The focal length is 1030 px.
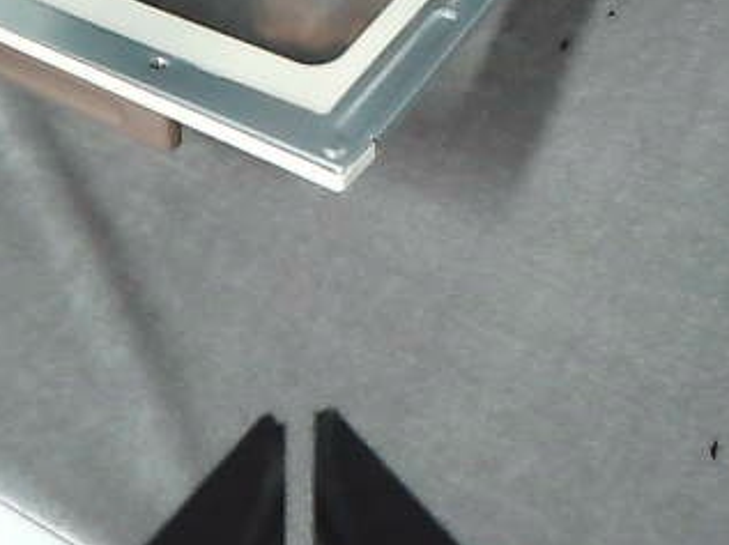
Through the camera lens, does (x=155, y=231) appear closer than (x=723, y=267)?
No

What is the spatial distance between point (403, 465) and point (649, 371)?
9.3 cm

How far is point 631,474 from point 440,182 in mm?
130

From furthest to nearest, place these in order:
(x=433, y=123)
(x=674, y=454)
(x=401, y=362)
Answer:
(x=433, y=123)
(x=401, y=362)
(x=674, y=454)

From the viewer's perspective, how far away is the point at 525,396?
0.382 meters

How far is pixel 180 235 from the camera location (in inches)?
17.09

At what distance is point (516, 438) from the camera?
0.378 m

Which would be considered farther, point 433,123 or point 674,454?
point 433,123

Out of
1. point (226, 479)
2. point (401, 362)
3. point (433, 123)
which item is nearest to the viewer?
point (226, 479)

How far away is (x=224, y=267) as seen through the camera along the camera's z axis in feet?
1.395

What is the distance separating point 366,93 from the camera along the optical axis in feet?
1.142

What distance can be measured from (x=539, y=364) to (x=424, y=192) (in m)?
0.082

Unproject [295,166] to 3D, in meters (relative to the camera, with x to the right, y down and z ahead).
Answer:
(-0.022, -0.034, 0.335)

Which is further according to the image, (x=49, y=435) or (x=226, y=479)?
(x=49, y=435)

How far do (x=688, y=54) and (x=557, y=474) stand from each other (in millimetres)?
170

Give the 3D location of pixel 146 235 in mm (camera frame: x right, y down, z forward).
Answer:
(-93, -16, 438)

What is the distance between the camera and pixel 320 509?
10.6cm

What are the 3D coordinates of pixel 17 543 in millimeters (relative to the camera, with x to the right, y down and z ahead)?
(-136, 106, 407)

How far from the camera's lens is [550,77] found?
41.9 cm

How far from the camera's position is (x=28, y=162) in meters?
0.463

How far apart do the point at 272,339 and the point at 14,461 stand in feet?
0.382

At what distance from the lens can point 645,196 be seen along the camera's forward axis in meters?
0.395
